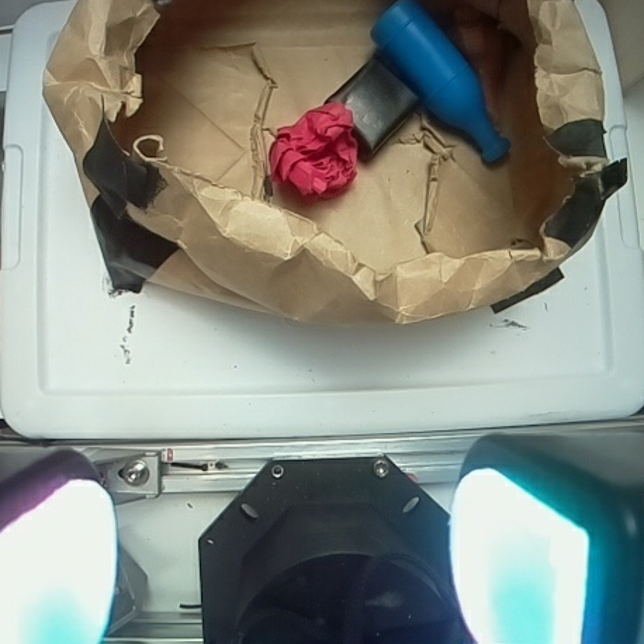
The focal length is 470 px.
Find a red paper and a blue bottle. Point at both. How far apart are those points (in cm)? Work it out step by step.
Red paper: at (314, 151), depth: about 26.4 cm
Blue bottle: at (408, 38), depth: about 26.1 cm
Offset in the image plane: about 8.6 cm
Depth offset = 26.4 - 26.1 = 0.3 cm
Distance = sqrt(offset in the image plane^2 + depth offset^2) = sqrt(8.6^2 + 0.3^2) = 8.6 cm
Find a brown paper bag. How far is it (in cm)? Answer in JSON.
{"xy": [170, 89], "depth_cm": 29.5}
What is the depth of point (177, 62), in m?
0.296
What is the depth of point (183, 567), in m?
0.271
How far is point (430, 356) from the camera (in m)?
0.274
